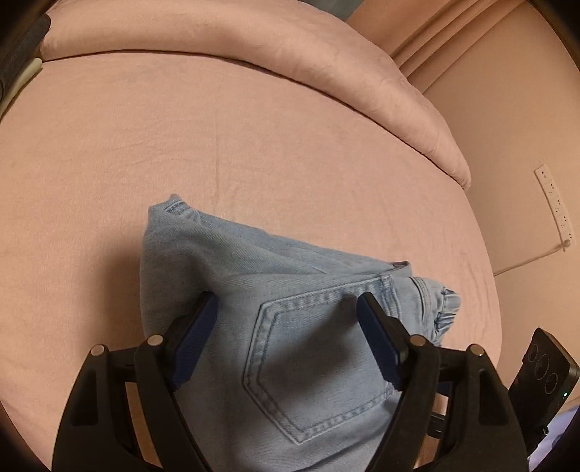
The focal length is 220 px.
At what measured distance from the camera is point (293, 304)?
11.5 cm

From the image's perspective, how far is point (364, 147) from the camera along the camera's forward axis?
262 mm

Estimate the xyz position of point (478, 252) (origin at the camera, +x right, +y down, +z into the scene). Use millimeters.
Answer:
(486, 35, 422)

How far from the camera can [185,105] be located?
0.475 feet

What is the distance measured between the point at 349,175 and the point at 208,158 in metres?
0.138

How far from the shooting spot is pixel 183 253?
0.106 meters

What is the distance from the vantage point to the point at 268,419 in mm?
90

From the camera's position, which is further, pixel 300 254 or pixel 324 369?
pixel 300 254

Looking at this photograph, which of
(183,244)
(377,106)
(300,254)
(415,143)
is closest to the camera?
(183,244)

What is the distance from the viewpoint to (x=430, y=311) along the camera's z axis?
0.515 ft

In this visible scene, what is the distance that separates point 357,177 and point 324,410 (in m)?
0.211

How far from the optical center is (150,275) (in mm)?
98

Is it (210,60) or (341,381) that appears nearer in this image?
(341,381)

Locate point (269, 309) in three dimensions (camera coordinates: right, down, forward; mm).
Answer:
(-10, 36, 110)

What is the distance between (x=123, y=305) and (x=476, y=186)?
50.31 inches

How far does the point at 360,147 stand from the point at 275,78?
139mm

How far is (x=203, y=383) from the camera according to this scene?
0.091m

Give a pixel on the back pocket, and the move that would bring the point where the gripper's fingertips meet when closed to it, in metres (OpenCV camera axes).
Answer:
(319, 359), offset (0.017, 0.033, -0.020)
